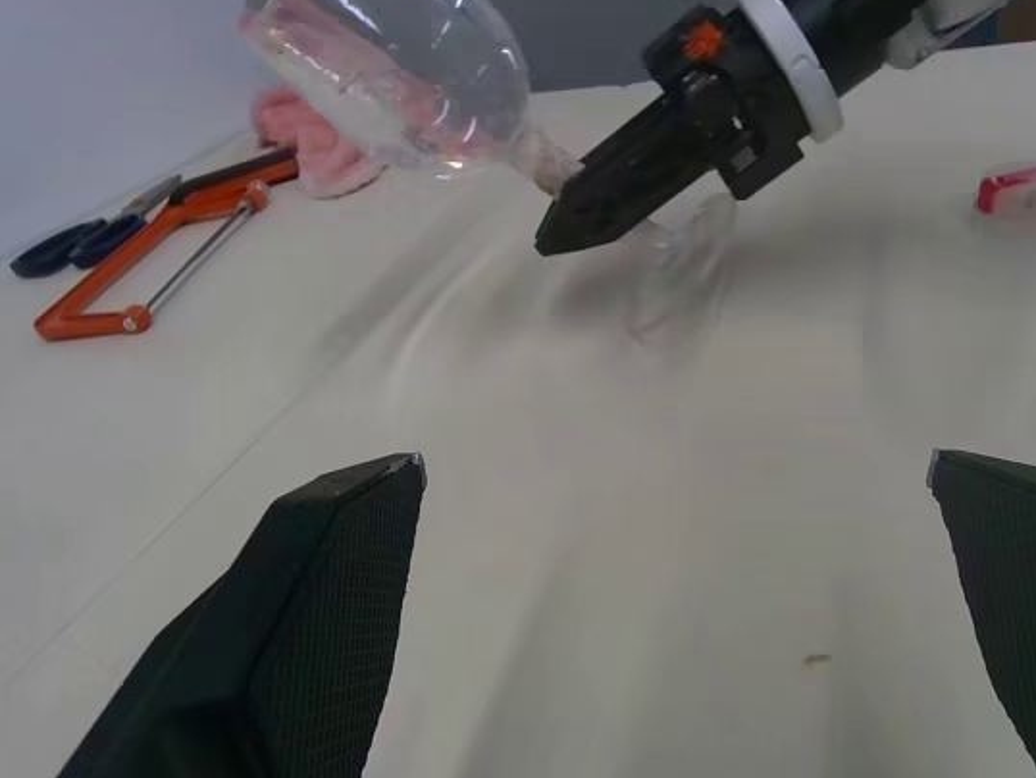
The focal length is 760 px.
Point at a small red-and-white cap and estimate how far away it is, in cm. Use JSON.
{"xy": [1023, 191], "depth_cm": 32.6}
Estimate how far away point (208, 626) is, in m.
0.063
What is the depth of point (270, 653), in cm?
6.2
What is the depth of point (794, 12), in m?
0.257
